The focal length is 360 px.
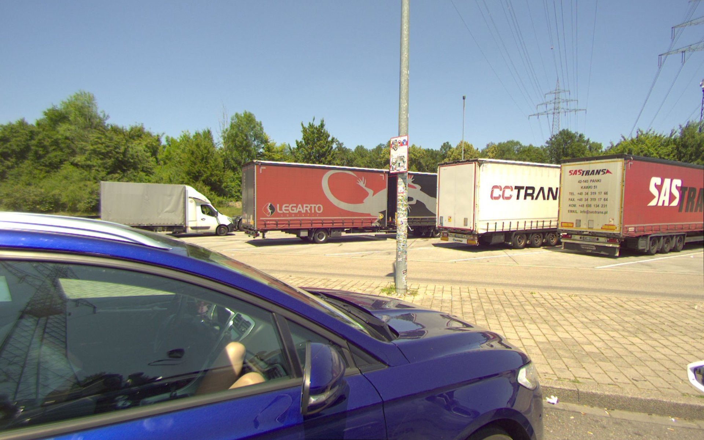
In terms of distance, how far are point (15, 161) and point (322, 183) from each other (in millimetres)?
38511

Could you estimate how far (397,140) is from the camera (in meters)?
6.47

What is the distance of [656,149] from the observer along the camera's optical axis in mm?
35980

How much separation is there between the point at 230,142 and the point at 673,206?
43.3m

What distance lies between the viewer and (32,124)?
41546 millimetres

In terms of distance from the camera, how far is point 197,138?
3772cm

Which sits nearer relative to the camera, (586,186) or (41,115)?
(586,186)

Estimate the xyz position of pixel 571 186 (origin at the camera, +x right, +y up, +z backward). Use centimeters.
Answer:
(950, 152, -1580)

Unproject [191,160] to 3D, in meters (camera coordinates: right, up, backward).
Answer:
(-16.54, 6.08, -36.65)

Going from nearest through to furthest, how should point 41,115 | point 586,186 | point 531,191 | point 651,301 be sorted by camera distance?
1. point 651,301
2. point 586,186
3. point 531,191
4. point 41,115

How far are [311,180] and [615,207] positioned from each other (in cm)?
1335

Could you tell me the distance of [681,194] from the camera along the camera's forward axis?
17121 mm

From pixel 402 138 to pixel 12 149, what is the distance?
47.8 m

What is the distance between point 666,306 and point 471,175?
1028cm

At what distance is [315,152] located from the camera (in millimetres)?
44074

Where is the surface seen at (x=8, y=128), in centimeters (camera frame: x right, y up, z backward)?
(-3668, 957, -3821)

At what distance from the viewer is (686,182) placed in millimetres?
17366

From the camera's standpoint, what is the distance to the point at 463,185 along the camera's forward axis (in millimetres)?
16229

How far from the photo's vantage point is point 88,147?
3632 cm

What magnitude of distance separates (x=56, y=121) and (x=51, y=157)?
7689mm

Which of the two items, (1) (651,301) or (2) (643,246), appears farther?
(2) (643,246)

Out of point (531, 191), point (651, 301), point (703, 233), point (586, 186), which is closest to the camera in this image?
point (651, 301)

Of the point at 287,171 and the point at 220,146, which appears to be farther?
the point at 220,146
